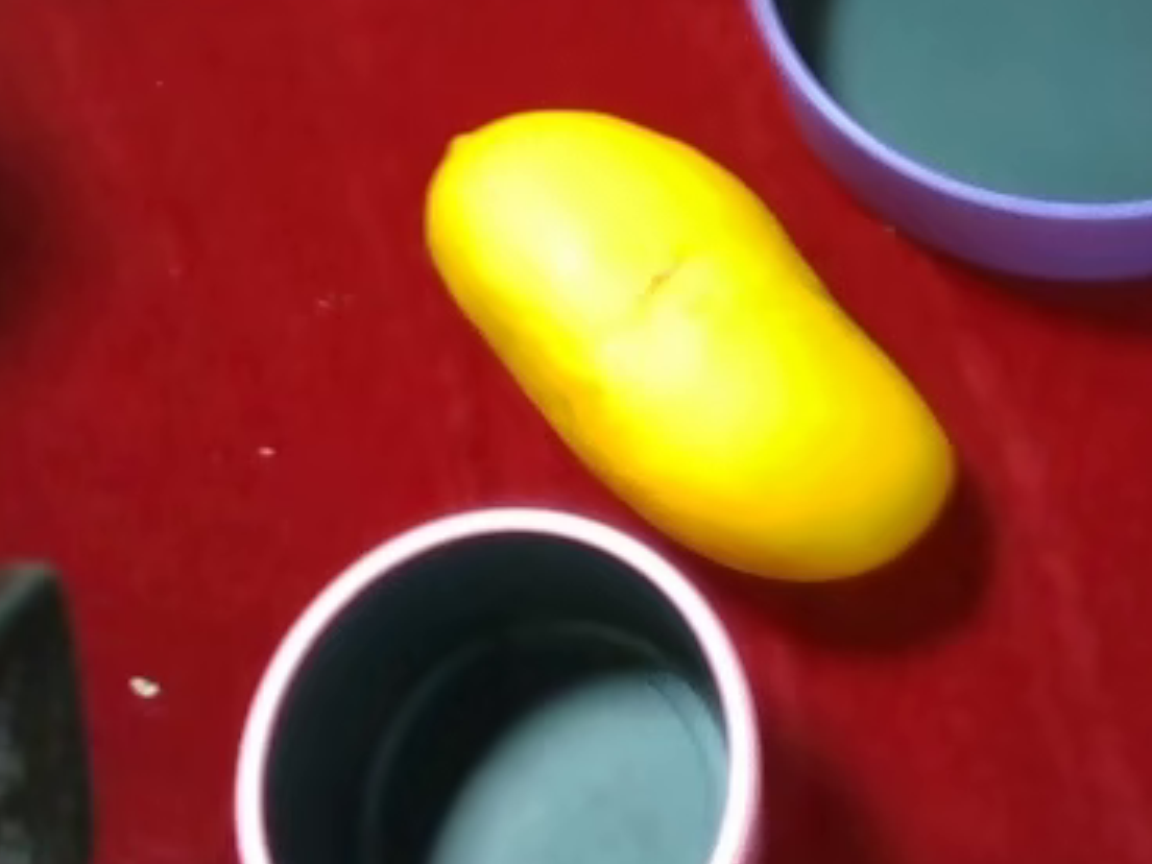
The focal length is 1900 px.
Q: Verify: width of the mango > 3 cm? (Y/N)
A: Y.
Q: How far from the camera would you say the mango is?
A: Looks like 36.1 cm.
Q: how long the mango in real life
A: Maybe 11.6 cm.
